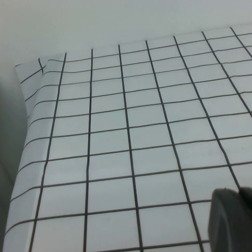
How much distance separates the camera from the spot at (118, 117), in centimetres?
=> 41.9 centimetres.
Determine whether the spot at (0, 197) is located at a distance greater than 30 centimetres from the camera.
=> Yep.
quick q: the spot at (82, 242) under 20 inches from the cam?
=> Yep.
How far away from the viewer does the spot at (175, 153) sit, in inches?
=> 14.2 inches.
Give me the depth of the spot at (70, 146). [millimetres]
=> 385 millimetres.
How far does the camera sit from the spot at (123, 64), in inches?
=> 20.7 inches.
